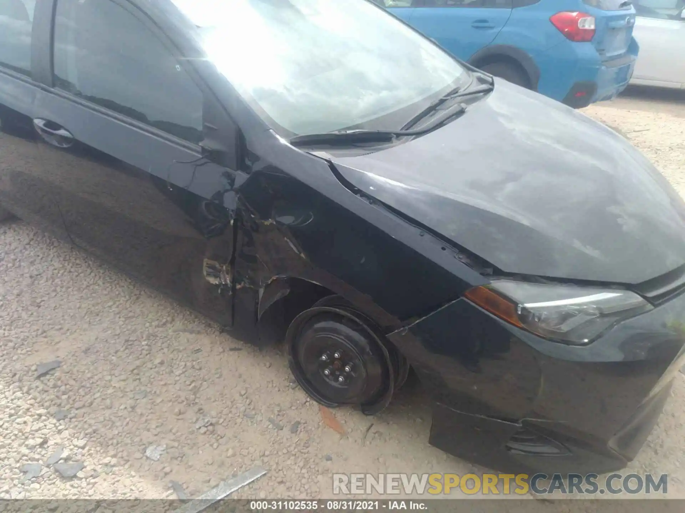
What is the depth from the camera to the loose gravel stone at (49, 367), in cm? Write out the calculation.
Edge pixels: (36, 372), (61, 361)
True size across the line of sight ≈ 12.8 cm
Size in the image = √((61 - 36)² + (372 - 361)²) = 27 px
Focal length ≈ 540 px
Distance = focal length × true size / size in the image = 540 × 12.8 / 27 = 256.0 cm
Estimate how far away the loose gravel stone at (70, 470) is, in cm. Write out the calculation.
Edge pixels: (53, 467), (83, 466)
True size across the line of sight ≈ 11.9 cm
Size in the image = √((83 - 53)² + (467 - 466)²) = 30 px
Distance = focal length × true size / size in the image = 540 × 11.9 / 30 = 214.2 cm
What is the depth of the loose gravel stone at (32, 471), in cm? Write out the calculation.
Edge pixels: (20, 469), (41, 469)
True size across the line of sight ≈ 8.4 cm
Size in the image = 41 - 20 = 21 px
Distance = focal length × true size / size in the image = 540 × 8.4 / 21 = 216.0 cm
